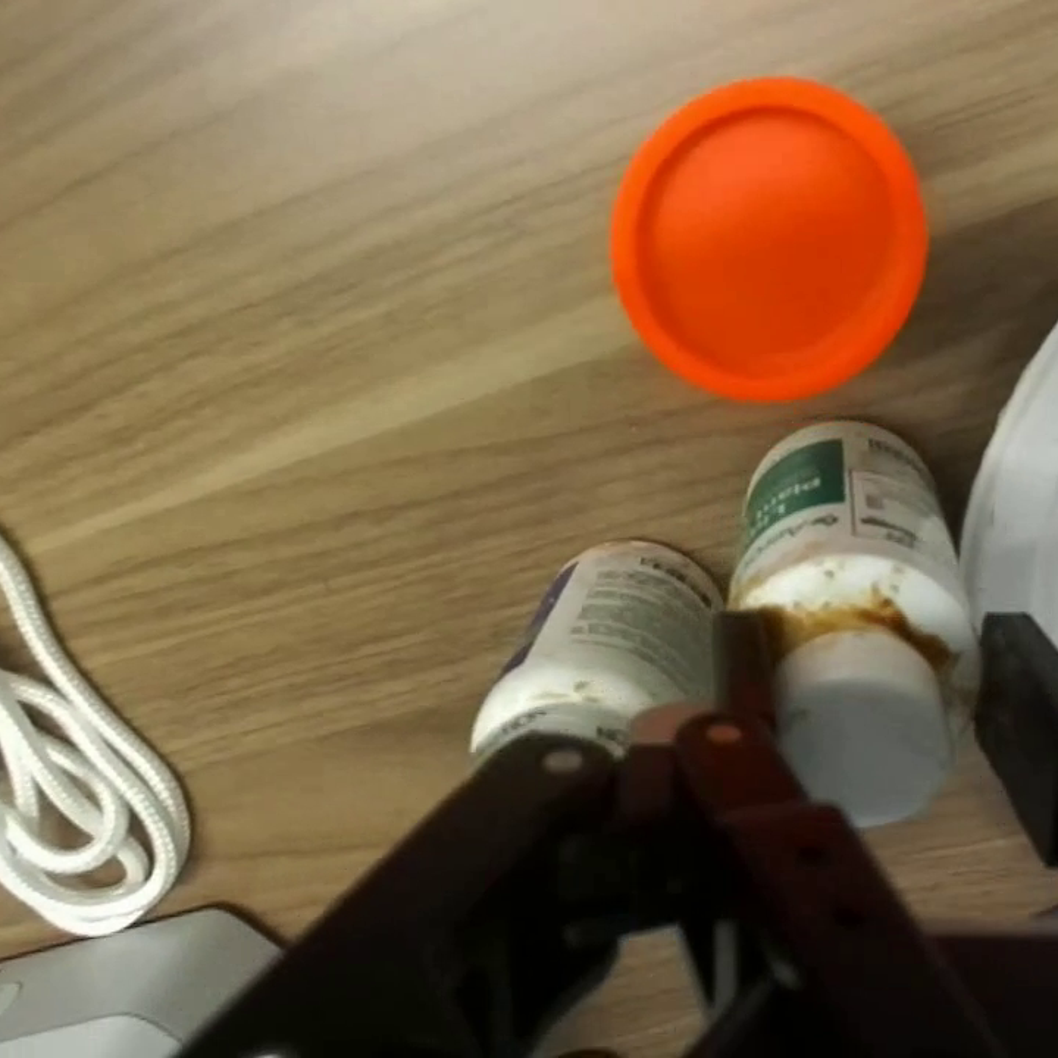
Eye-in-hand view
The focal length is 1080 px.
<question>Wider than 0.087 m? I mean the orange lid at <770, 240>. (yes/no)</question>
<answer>No</answer>
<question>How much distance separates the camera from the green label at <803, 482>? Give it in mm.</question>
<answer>Approximately 198 mm</answer>
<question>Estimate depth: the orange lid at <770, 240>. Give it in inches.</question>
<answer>Approximately 6.9 in</answer>
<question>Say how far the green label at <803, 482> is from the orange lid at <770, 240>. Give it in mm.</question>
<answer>Approximately 45 mm</answer>
